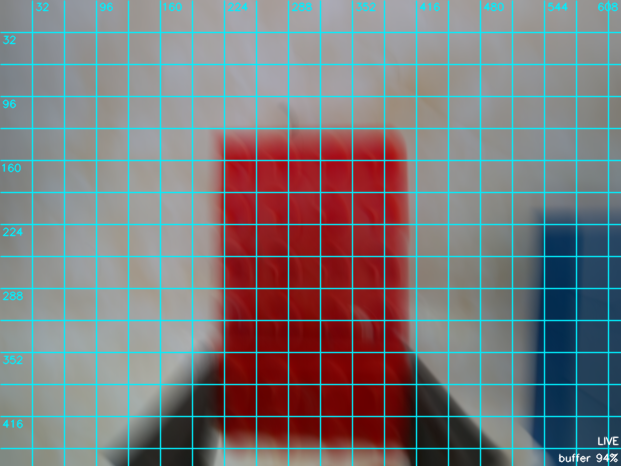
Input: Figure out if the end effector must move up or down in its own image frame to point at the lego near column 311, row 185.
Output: Up.
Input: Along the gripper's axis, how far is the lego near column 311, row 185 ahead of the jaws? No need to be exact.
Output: About 2 cm, forward only.
